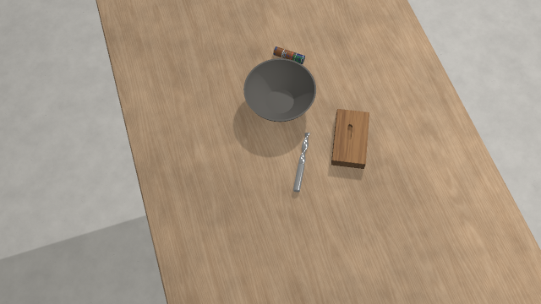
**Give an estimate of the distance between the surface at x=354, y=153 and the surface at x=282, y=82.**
16.2 cm

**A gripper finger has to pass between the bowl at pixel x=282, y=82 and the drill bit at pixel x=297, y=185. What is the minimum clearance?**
2.9 cm

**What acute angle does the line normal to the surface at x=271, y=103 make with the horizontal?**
89 degrees

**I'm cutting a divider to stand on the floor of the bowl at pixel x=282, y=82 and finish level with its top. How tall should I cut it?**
3.7 cm

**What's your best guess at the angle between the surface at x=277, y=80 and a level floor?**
43 degrees

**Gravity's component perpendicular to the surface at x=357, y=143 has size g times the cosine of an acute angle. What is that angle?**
0 degrees

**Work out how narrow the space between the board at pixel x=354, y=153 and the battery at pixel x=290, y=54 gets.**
10.1 cm

